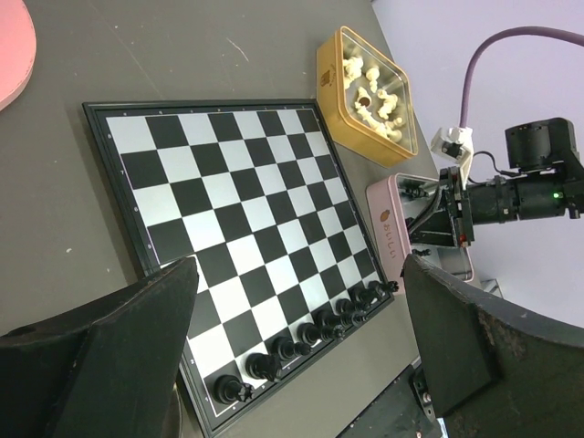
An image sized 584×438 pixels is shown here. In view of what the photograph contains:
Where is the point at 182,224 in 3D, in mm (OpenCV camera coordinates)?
(-109, 5, 338)

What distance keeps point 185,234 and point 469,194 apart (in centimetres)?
36.1

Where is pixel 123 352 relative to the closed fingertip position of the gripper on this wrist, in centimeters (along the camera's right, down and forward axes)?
(-4.4, 1.4, -6.1)

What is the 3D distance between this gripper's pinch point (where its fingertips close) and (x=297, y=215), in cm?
28.9

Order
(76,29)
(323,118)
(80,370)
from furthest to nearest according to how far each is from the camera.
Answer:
(323,118) > (76,29) > (80,370)

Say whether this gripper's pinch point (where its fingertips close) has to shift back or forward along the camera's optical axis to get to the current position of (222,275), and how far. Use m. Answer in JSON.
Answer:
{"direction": "forward", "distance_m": 0.201}

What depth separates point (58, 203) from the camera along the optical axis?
295 millimetres

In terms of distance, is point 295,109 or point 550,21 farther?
point 550,21

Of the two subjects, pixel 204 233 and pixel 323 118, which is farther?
pixel 323 118

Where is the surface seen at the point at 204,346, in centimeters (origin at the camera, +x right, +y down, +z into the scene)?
(-8.3, 11.4, 32.0)

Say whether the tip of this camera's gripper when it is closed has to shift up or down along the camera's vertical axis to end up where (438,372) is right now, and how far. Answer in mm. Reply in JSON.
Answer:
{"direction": "down", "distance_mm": 29}

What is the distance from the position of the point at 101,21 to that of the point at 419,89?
667 millimetres

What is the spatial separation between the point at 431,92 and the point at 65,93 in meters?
0.72

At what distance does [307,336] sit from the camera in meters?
0.38

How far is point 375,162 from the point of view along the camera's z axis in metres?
0.62

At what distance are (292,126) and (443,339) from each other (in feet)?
1.33

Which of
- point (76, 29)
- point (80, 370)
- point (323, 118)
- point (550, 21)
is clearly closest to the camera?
point (80, 370)

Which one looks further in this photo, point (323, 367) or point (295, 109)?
point (295, 109)

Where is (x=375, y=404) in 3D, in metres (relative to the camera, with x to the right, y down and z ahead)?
(0.102, 0.241, 0.460)

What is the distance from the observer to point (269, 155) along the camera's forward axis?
435 mm

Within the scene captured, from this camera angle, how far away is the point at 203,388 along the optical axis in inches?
12.15

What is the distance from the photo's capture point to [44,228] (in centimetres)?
28.3

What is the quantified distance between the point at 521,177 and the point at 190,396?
17.97 inches

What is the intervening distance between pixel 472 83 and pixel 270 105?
50.3 centimetres

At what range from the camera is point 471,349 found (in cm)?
8.9

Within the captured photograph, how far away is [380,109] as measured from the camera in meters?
0.66

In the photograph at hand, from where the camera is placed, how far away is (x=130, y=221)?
31.0 cm
